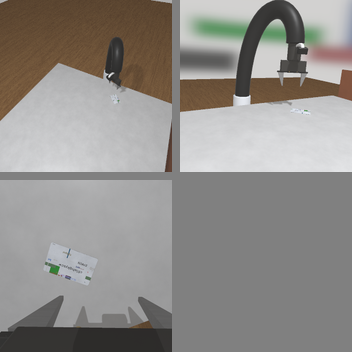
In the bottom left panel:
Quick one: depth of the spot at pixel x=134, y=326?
97.8 cm
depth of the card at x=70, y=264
25.7 cm
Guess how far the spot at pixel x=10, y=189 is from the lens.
23.4 cm
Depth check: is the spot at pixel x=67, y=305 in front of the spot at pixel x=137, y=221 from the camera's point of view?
No
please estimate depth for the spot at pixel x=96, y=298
27.1 cm
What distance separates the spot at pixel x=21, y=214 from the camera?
24.2 cm
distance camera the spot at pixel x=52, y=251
25.3 cm
